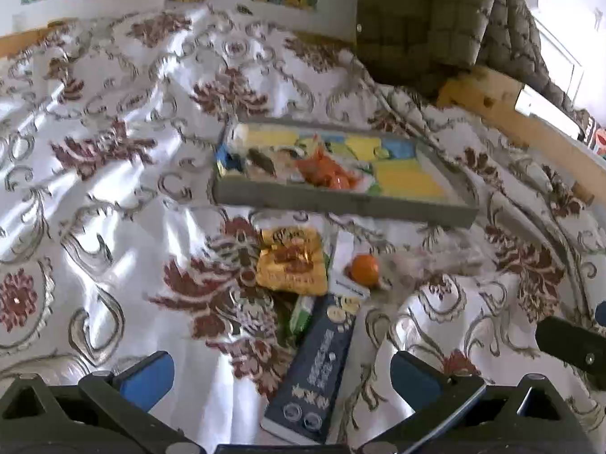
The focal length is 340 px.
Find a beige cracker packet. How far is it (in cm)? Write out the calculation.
Pixel: (291, 264)
Endpoints: (258, 258), (324, 262)
Size in pixels = sqrt((324 - 258)^2 + (262 - 258)^2) = 66 px
Actual size: about 6.1 cm
Depth = focal length * actual size / size in pixels = 340 * 6.1 / 66 = 31.4 cm
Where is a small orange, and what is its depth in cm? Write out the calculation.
Pixel: (364, 266)
Endpoints: (364, 254), (364, 286)
Size in pixels = 286 - 254 = 32 px
Actual size: about 3.2 cm
Depth = focal length * actual size / size in pixels = 340 * 3.2 / 32 = 34.0 cm
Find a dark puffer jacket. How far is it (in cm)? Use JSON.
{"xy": [429, 21], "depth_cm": 62.5}
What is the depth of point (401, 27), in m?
0.691
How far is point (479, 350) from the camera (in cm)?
25.7
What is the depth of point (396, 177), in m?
0.501
